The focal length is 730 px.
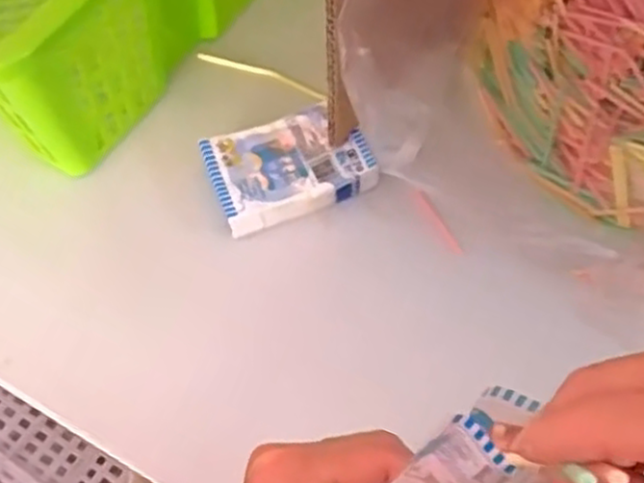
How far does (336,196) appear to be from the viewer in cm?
49.0

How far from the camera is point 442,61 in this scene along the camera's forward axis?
464 mm

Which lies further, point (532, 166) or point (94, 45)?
point (532, 166)

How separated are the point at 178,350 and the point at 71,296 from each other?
11.3cm

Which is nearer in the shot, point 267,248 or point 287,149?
point 287,149

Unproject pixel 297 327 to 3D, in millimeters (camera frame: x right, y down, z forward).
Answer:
(-19, 66, 561)

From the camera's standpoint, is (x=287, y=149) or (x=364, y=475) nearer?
(x=364, y=475)

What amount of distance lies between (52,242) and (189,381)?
0.558 ft

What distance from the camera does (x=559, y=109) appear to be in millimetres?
508

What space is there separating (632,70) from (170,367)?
1.346 feet

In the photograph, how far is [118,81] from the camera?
484 millimetres

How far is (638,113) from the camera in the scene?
507 millimetres

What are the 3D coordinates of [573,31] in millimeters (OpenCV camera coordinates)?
(172, -144, 511)

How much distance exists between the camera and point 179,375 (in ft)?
1.950

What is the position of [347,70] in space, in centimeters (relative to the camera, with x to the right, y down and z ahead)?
(1.4, -9.3, 40.1)

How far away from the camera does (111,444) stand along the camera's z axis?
0.601 m

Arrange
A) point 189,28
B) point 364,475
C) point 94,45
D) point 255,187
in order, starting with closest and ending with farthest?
1. point 364,475
2. point 94,45
3. point 255,187
4. point 189,28

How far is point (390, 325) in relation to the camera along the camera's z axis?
1.699 feet

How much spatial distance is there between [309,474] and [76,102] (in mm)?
293

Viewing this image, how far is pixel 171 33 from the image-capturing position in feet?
1.698

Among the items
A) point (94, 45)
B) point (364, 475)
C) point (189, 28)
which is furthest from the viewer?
point (189, 28)

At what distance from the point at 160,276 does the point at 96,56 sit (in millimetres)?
208

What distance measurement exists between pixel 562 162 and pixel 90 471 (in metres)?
0.558
